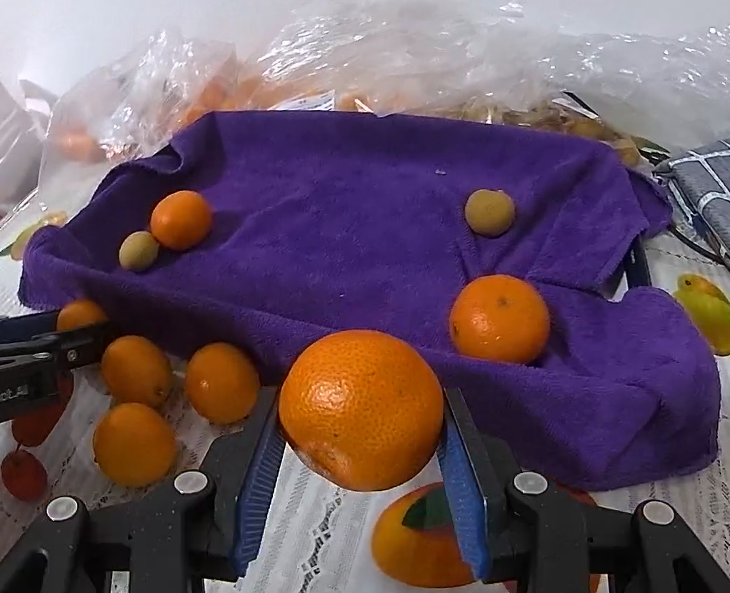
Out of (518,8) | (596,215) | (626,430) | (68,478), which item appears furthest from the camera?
(518,8)

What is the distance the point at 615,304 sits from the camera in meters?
0.183

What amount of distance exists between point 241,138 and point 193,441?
258 millimetres

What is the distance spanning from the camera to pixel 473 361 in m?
0.143

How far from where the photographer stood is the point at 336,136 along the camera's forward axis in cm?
31.6

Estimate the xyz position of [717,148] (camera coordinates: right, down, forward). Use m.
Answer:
(0.264, -0.108, 0.237)

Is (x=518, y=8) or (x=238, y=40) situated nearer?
(x=518, y=8)

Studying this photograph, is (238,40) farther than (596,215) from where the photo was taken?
Yes

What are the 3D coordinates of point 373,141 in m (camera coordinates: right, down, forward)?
(0.006, -0.113, 0.308)

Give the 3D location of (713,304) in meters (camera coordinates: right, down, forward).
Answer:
(0.202, 0.006, 0.196)

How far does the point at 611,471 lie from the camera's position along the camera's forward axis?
0.134 m

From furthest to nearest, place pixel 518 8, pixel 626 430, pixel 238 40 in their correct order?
pixel 238 40 → pixel 518 8 → pixel 626 430

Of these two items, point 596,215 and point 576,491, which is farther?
point 596,215

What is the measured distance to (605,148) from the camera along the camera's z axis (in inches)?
9.89

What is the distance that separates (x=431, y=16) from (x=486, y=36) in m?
0.053

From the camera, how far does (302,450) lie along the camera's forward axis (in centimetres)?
9.7

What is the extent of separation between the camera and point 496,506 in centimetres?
7.0

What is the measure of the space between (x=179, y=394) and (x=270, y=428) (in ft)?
0.360

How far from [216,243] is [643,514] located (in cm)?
25.2

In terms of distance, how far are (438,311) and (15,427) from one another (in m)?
0.228

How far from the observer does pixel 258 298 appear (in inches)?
8.68

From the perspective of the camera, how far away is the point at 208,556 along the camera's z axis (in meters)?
0.061

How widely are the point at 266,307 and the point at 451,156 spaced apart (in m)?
0.168
